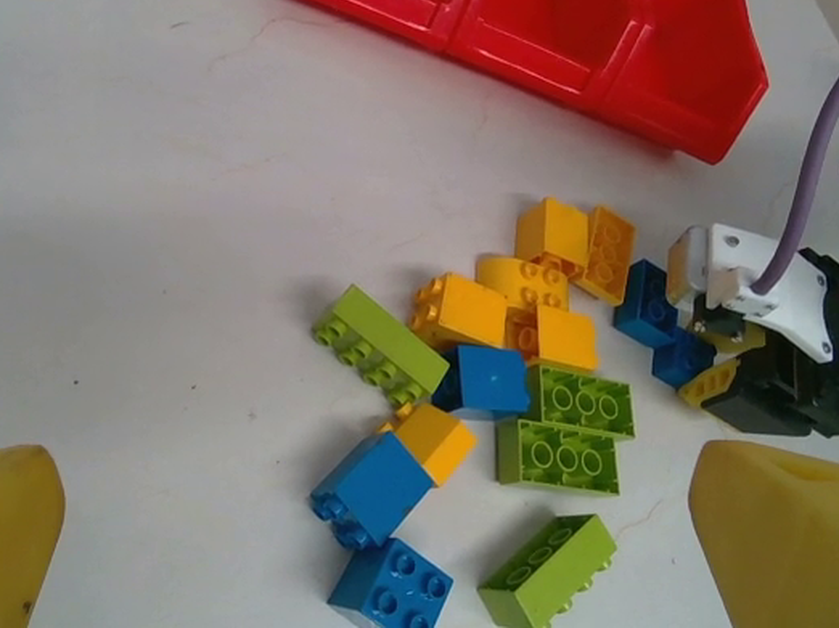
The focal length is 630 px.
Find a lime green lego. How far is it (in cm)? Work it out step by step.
Position in the image: (553, 567)
Edge pixels: (524, 545), (572, 597)
Size in pixels = sqrt((572 - 524)^2 + (597 - 545)^2) = 71 px
Physical size: about 3.2 cm
Distance from the camera = focal length * physical size / size in pixels = 630 * 3.2 / 71 = 28.4 cm
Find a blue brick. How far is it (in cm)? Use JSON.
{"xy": [389, 587], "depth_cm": 25.2}
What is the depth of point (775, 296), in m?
0.314
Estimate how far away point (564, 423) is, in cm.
33.4
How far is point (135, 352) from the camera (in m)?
0.287
